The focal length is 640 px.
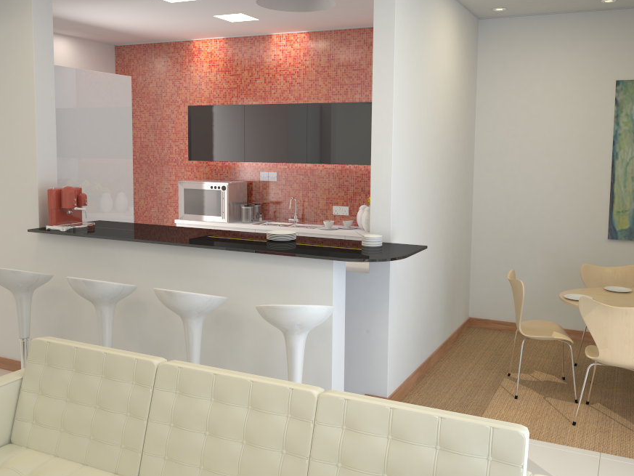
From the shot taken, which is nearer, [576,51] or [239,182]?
[576,51]

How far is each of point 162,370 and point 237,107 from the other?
502 cm

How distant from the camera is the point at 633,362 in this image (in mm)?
4180

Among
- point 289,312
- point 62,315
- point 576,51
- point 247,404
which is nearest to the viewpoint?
point 247,404

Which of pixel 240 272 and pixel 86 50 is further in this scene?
pixel 86 50

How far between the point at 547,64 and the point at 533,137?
2.37 feet

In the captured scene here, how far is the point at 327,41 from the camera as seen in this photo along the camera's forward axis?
7.17 metres

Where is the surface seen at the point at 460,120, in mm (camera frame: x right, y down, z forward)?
(1348, -1101, 5979)

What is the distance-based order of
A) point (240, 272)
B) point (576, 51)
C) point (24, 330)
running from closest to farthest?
1. point (240, 272)
2. point (24, 330)
3. point (576, 51)

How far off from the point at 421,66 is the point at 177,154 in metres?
4.33

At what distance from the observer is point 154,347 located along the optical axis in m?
4.72

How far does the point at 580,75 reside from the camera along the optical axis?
6042mm

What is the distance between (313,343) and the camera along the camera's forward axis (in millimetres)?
4122

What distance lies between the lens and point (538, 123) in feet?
20.6

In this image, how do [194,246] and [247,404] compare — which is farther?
[194,246]

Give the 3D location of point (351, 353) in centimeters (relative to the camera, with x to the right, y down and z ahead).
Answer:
(25, 84, 472)

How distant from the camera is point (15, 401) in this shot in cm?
316

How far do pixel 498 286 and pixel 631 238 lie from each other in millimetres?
1362

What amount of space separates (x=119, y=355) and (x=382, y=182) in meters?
2.21

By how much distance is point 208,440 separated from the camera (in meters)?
2.69

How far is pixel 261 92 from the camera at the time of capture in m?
7.64

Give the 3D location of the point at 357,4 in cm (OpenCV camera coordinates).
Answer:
(38, -217, 589)

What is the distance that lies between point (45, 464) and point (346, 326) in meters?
2.29
